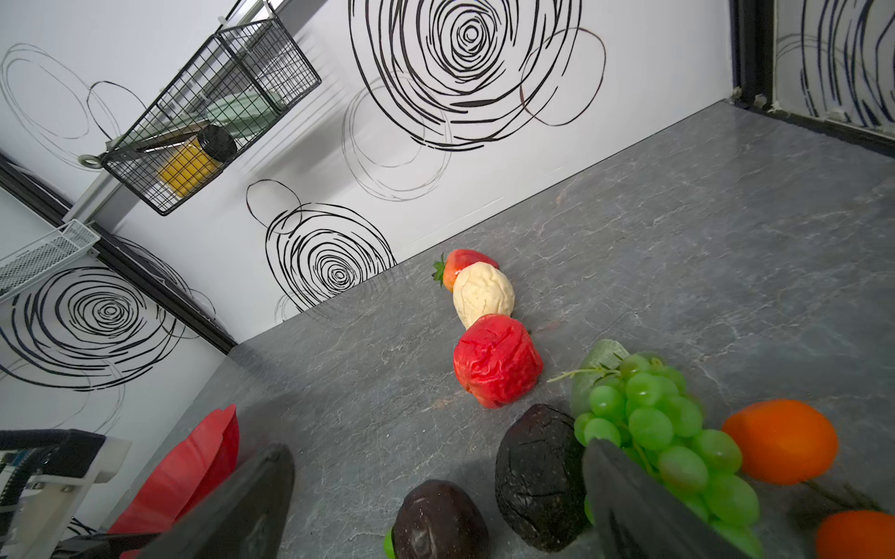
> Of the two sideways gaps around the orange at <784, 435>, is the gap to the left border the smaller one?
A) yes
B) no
B
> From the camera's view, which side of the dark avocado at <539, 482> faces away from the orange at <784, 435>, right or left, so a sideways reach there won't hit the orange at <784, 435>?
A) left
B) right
A
